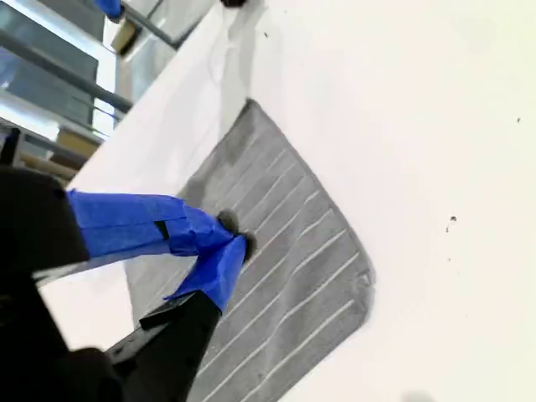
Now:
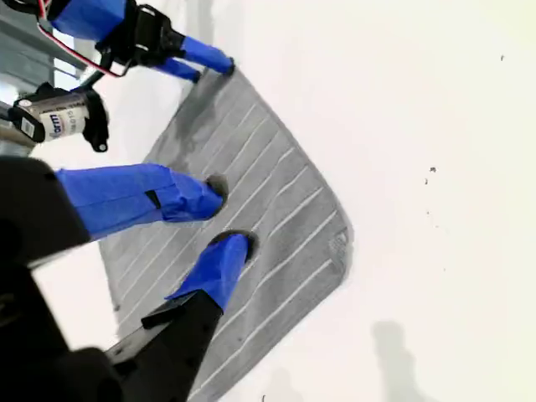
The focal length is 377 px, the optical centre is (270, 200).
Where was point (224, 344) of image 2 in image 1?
[245, 379]
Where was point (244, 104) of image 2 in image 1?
[274, 150]
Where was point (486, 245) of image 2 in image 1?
[504, 293]
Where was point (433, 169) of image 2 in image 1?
[453, 218]
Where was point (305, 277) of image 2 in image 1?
[327, 316]
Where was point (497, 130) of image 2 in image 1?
[514, 184]
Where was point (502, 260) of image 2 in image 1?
[520, 308]
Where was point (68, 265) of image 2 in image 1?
[93, 293]
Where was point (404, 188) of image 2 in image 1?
[425, 235]
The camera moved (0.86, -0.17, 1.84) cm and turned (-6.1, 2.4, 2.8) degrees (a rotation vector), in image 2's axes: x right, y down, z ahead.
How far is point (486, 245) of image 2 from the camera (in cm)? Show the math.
In image 1: (504, 293)
Lens distortion: small
Without the rotation = (504, 293) rotated by (6.1, -2.4, -2.8) degrees = (482, 239)
Parallax in y = 239 - 245 = -6 px, too small to triangulate
Estimated depth ~ 20.7 cm
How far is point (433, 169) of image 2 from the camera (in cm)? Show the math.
In image 1: (453, 218)
Lens distortion: small
Without the rotation = (453, 218) rotated by (6.1, -2.4, -2.8) degrees = (434, 169)
Parallax in x = 434 - 433 = 1 px, too small to triangulate
Estimated depth ~ 23.2 cm
